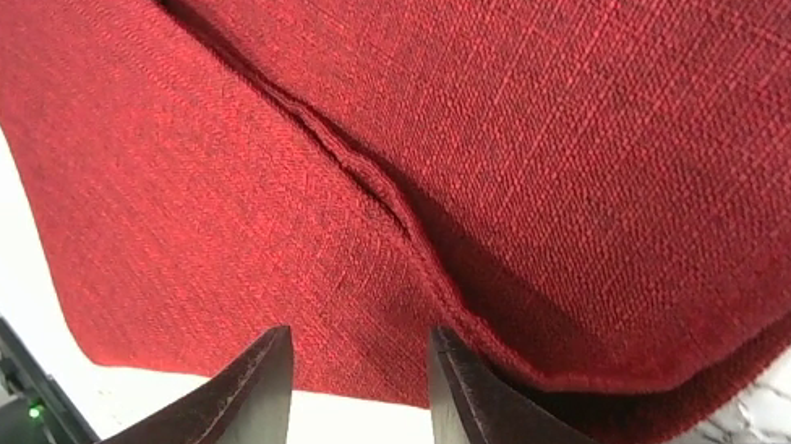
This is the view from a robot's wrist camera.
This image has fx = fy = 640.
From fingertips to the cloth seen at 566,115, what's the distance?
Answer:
3 inches.
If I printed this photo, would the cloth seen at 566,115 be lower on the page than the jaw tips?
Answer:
No.
